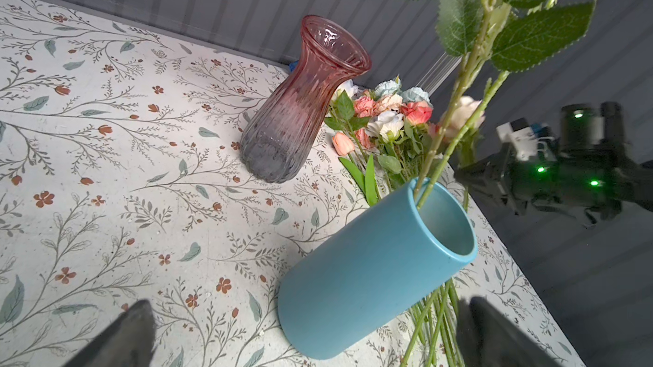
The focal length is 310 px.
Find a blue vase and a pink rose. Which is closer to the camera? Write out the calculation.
Blue vase: at (399, 250), depth ≈ 23.9 cm
Pink rose: at (417, 110), depth ≈ 67.2 cm
Compare the depths: 23.9 < 67.2
Closer: blue vase
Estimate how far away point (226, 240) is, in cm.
38.0
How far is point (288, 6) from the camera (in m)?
0.666
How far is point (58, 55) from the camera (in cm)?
42.8
